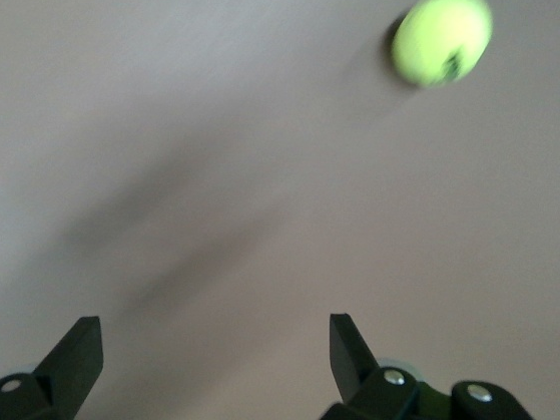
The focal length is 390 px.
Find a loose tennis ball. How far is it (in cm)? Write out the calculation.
Location: (442, 37)
Edges: (407, 14), (477, 61)
Span in pixels = √((477 − 407)² + (61 − 14)²) = 84 px
True span ≈ 6.6 cm
Depth = focal length × true span ÷ span in pixels = 390 × 6.6 ÷ 84 = 30.6 cm
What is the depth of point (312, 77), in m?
0.34
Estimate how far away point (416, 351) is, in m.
0.43
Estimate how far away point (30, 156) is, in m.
0.33
